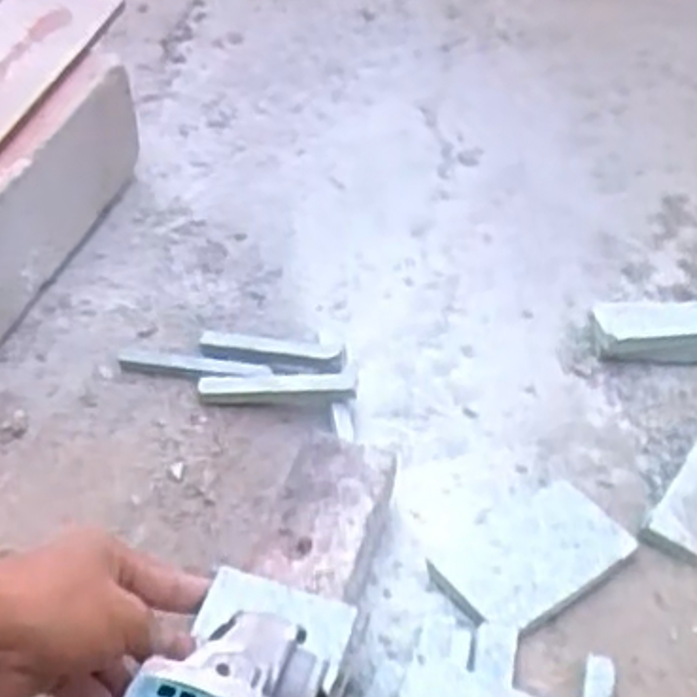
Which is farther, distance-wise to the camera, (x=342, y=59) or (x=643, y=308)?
(x=342, y=59)

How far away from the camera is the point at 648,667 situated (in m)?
0.590

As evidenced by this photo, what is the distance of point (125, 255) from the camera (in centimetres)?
84.5

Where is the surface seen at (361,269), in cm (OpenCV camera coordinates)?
(0.9, -5.7, 84.2)

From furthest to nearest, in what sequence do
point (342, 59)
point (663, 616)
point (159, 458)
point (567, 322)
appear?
point (342, 59)
point (567, 322)
point (159, 458)
point (663, 616)

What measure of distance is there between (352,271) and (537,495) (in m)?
0.234

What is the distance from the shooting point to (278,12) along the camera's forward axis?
1.152 meters

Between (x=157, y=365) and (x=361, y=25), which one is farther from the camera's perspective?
(x=361, y=25)

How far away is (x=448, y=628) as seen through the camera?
0.596 meters

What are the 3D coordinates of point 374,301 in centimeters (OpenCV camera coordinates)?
(1.8, -3.3, 81.5)

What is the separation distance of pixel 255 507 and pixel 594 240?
356 mm

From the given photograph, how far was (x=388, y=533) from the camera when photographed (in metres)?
0.642

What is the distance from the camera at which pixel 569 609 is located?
0.614 meters

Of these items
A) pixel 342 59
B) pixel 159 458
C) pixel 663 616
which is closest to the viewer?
pixel 663 616

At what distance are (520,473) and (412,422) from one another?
76 mm

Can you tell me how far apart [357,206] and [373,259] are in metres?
0.068

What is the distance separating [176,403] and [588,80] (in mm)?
528

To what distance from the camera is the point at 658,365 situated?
752 millimetres

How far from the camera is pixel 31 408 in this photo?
0.724m

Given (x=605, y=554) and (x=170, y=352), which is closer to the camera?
(x=605, y=554)

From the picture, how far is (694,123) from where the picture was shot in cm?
99.3

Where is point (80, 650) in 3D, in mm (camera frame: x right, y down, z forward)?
(-109, 123, 468)

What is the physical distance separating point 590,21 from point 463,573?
671 millimetres
